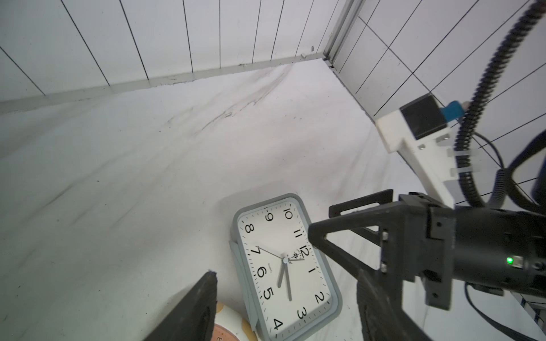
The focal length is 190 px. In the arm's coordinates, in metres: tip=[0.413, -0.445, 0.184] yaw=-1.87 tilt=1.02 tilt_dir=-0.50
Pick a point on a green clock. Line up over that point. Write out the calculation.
Green clock: at (291, 290)
Where the gripper would land: (245, 284)
Offset right in the image ≈ 0.049 m
Offset up in the image ≈ -0.006 m
Image right, in the arm's axes = (cos(yaw), sin(yaw)) = (cos(-1.87), sin(-1.87)) = (-0.295, -0.956)
Image up, in the arm's axes = (-sin(yaw), cos(yaw)) = (0.956, -0.295)
Move = offset right × image right + offset up × image up = 0.049 × (-0.295, -0.956) + (-0.006) × (0.956, -0.295) = (-0.020, -0.045) m
Target = tip + move = (0.413, -0.445) + (-0.020, -0.045) = (0.393, -0.490) m
Distance to move = √((-0.020)² + (-0.045)²) = 0.049 m
Lined up before moving (within 0.02 m)? 0.049 ≥ 0.02, so no
